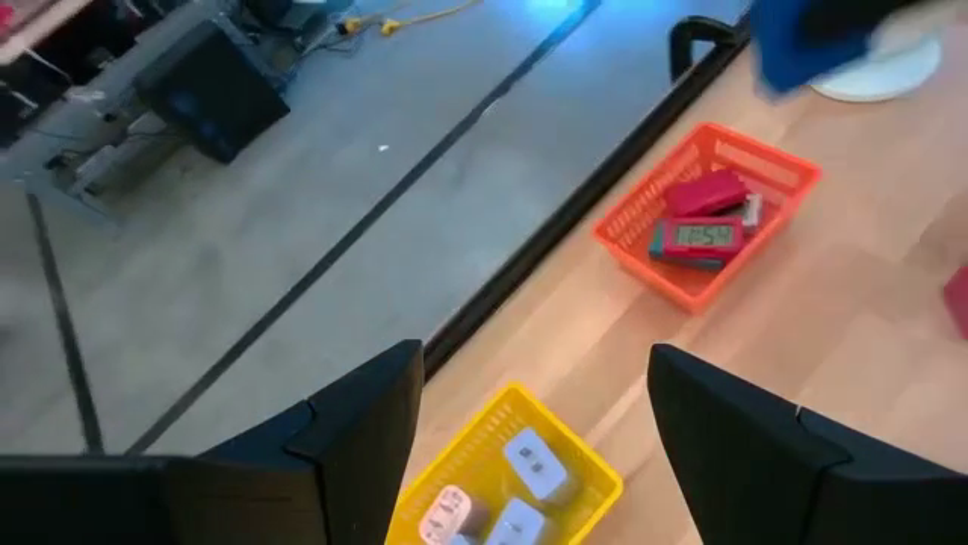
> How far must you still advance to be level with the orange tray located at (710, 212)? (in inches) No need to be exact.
13 inches
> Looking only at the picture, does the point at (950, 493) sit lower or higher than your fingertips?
lower
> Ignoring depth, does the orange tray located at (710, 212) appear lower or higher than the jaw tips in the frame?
higher
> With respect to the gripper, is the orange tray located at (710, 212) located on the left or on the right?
right
